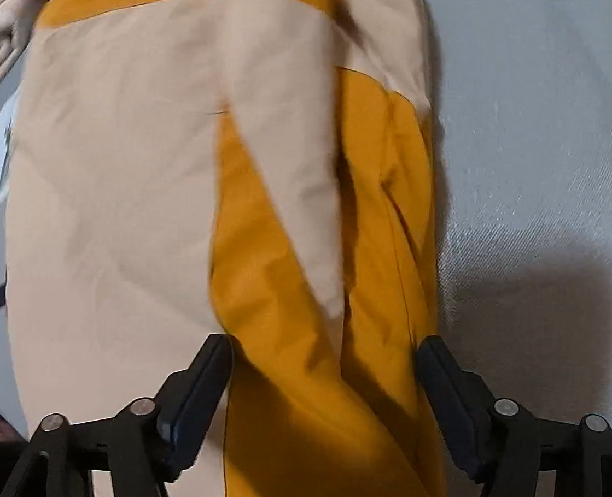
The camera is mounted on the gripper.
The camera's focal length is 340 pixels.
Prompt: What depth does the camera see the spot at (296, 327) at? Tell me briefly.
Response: The camera depth at the spot at (296, 327) is 107 mm.

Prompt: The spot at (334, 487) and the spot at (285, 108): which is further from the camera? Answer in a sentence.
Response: Ranking the spot at (334, 487) and the spot at (285, 108) by depth, the farther comes out as the spot at (285, 108).

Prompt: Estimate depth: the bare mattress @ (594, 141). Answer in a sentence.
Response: The estimated depth of the bare mattress @ (594, 141) from the camera is 98 mm.

